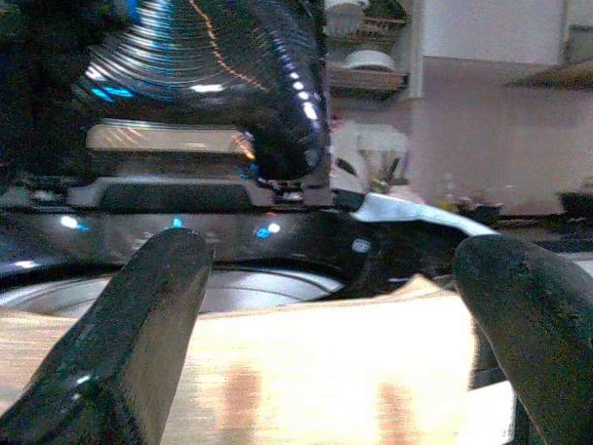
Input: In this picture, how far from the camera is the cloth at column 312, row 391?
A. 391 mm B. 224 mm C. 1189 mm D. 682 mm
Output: B. 224 mm
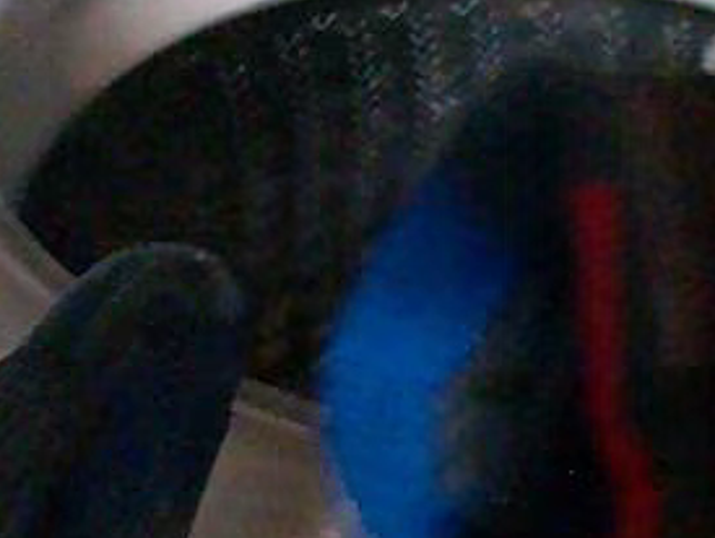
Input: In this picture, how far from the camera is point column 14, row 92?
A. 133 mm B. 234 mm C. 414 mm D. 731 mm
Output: C. 414 mm
